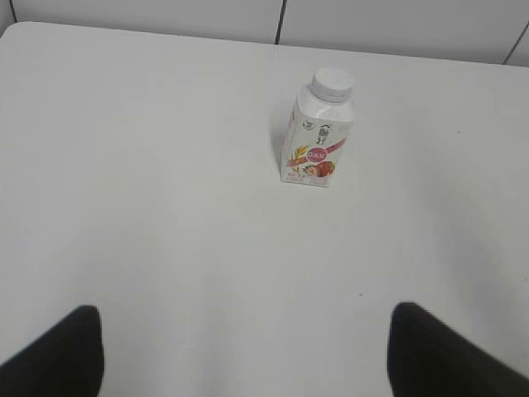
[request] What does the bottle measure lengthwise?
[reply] 12.3 centimetres
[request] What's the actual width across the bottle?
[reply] 5.9 centimetres
